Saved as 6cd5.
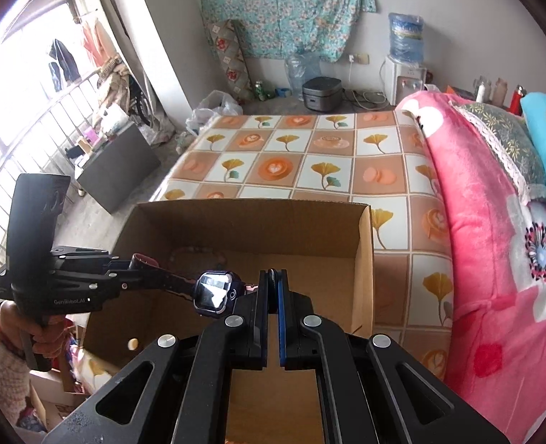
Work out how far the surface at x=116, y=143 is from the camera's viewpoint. 43.0 inches.
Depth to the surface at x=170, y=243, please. 12.1 inches.
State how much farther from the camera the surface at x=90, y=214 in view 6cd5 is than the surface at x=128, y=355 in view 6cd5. 45.9 inches.
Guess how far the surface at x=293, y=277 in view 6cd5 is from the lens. 9.7 inches.
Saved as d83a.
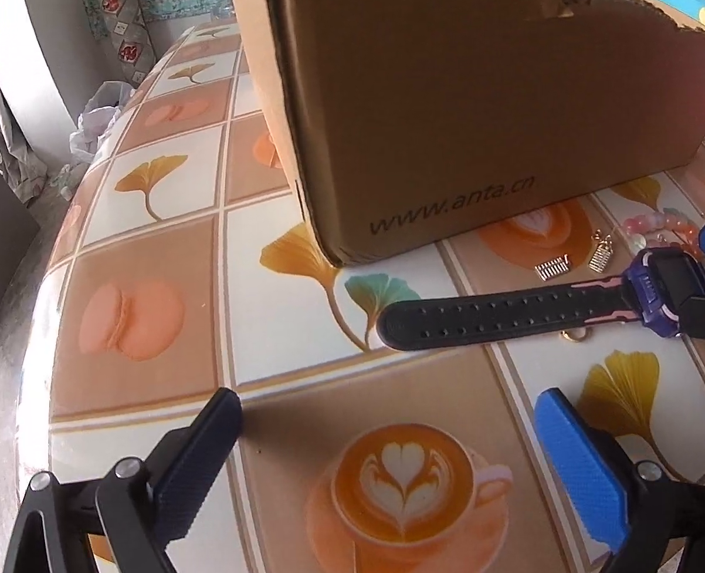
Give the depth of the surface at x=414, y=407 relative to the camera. 4.5 inches.
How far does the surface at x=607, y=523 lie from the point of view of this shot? 2.0 inches.
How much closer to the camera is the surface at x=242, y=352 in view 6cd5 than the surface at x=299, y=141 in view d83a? 1.1 inches.
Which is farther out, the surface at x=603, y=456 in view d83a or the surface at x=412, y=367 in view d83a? The surface at x=412, y=367 in view d83a.
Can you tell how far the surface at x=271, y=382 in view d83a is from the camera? 4.8 inches.
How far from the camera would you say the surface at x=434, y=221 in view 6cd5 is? 9.1 inches.
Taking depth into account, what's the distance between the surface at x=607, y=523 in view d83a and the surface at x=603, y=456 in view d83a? 0.7 inches.
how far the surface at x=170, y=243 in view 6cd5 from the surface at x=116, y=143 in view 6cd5 50.5 inches.
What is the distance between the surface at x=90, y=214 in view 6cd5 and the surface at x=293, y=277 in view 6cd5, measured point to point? 74.9 inches.
